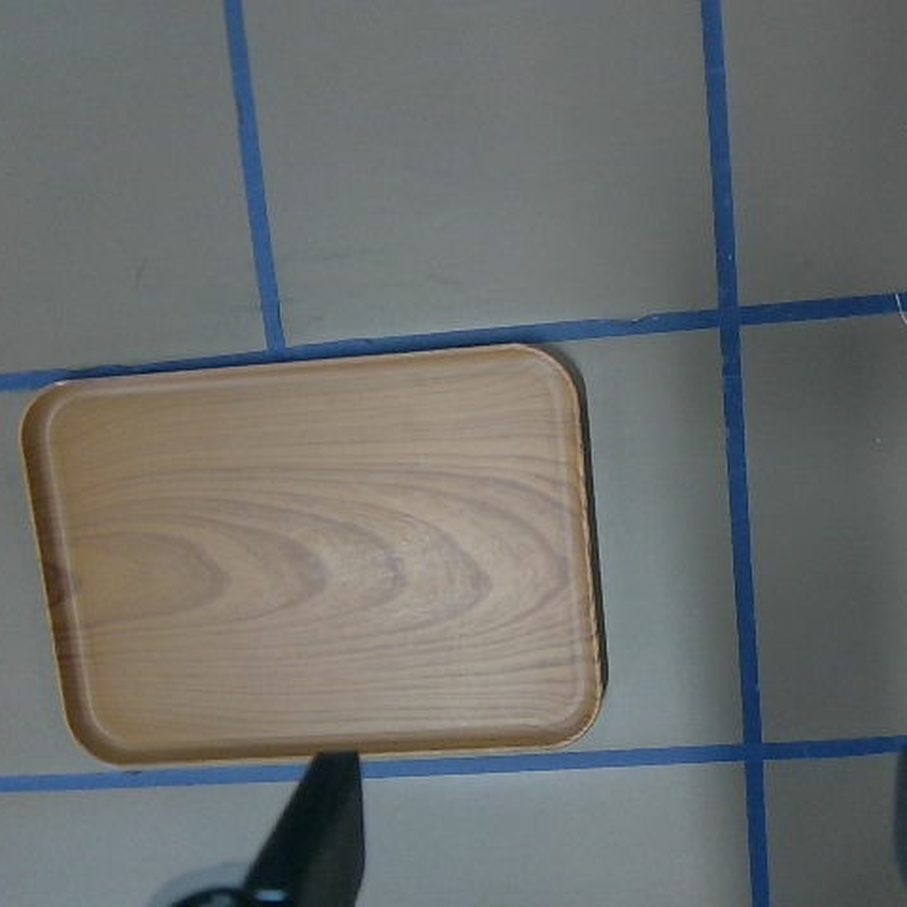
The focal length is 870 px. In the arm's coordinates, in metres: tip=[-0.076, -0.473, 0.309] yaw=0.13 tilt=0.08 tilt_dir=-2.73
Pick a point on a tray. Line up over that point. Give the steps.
Tray: pixel (305, 558)
Spot straight below the gripper: (625, 486)
Offset right in the image ~ -0.180 m
Offset up in the image ~ -0.040 m
Image right, in the arm's axes = (cos(yaw), sin(yaw)) = (cos(0.13), sin(0.13)) = (0.992, 0.130)
Image up, in the arm's axes = (-sin(yaw), cos(yaw)) = (-0.130, 0.992)
Move = offset right * image right + offset up * image up = -0.180 * (0.992, 0.130) + (-0.040) * (-0.130, 0.992) = (-0.173, -0.063) m
Target = tip + move = (-0.076, -0.473) + (-0.173, -0.063) = (-0.249, -0.536) m
Length of the move = sqrt((-0.173)**2 + (-0.063)**2) = 0.184 m
Lined up already (within 0.02 m)? 0.184 >= 0.02, so no
